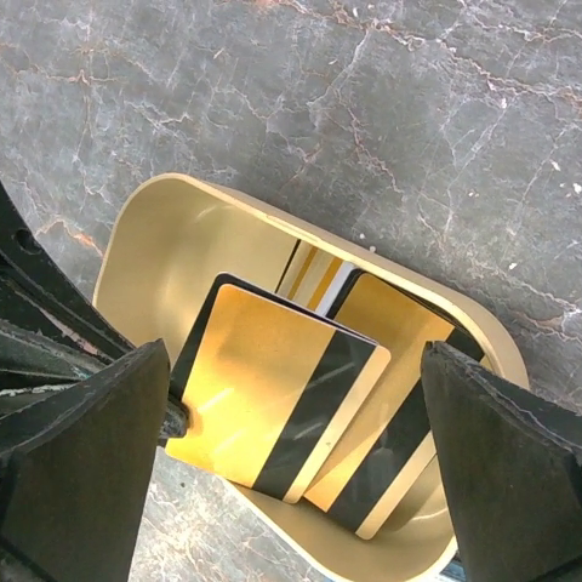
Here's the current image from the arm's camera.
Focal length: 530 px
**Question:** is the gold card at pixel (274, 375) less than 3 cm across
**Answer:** No

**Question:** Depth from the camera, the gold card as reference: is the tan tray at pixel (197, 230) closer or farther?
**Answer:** Farther

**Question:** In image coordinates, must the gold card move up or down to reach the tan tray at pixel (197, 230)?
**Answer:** Up

